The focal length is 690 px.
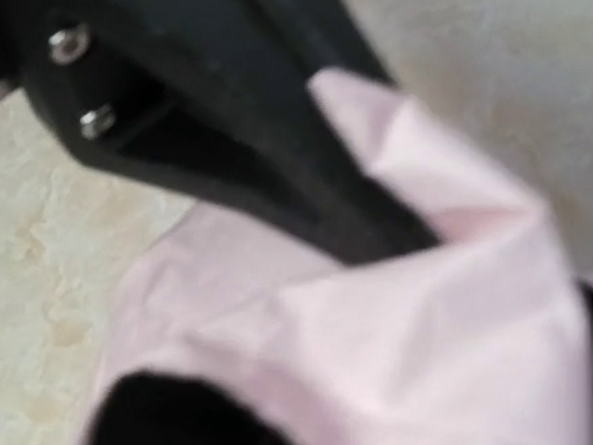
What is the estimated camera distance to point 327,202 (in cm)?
9.0

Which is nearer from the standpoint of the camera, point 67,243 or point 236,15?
point 236,15

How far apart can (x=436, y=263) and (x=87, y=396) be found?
237mm

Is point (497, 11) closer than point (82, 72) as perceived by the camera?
No

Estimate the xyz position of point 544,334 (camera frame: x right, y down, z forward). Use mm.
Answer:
(25, 11, 66)

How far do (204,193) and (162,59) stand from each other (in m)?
0.034

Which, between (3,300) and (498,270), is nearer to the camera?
(498,270)

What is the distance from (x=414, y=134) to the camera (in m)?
0.082

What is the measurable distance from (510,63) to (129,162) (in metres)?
0.244

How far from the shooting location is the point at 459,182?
0.258 ft

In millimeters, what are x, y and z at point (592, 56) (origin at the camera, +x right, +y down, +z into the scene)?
(137, -76, 304)

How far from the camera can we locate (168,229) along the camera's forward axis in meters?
0.318

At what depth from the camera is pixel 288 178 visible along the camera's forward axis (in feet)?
0.301

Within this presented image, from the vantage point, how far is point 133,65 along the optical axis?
11.6cm

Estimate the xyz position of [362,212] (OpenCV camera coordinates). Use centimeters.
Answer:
(0.8, -0.1, 8.5)

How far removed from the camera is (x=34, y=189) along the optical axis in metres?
0.373

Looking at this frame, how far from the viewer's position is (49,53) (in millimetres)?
103

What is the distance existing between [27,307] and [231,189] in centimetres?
24.4

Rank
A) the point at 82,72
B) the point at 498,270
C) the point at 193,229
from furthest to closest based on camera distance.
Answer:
the point at 193,229 → the point at 82,72 → the point at 498,270

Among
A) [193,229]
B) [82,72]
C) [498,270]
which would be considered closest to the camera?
[498,270]

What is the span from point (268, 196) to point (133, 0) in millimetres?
37

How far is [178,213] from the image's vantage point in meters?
0.324

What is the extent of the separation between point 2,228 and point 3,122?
0.323ft
